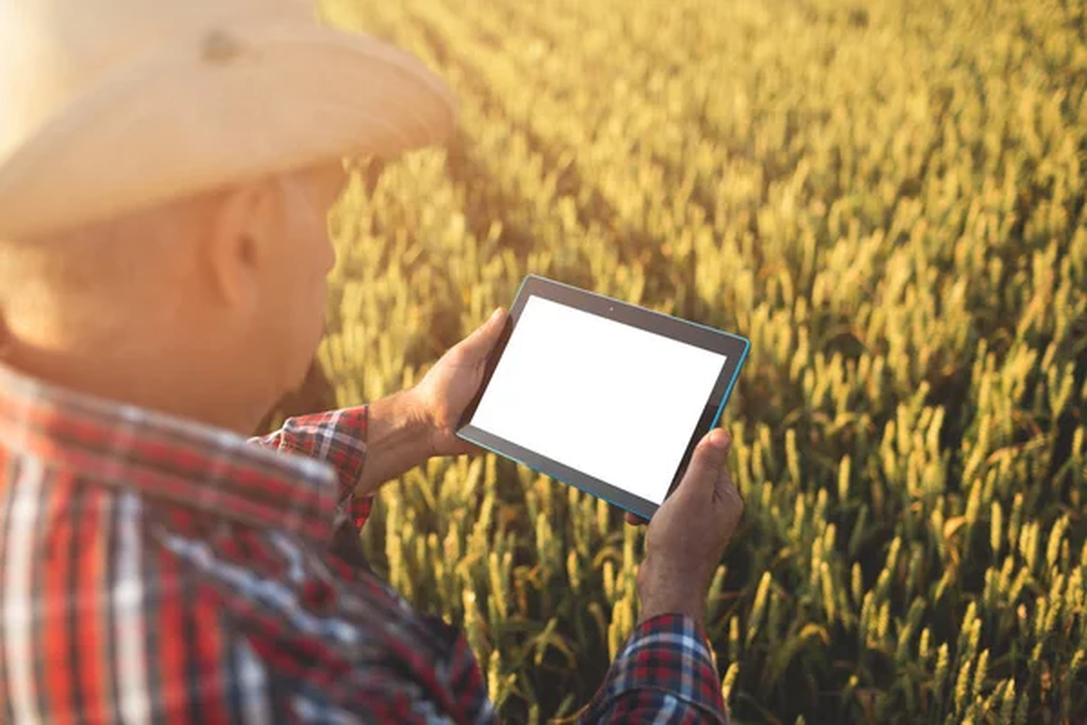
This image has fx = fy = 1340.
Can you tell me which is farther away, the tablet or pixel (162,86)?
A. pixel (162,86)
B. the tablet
B.
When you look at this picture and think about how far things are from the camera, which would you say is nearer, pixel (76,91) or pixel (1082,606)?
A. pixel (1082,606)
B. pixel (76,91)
B.
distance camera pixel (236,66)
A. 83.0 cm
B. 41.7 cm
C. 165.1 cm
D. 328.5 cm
A.
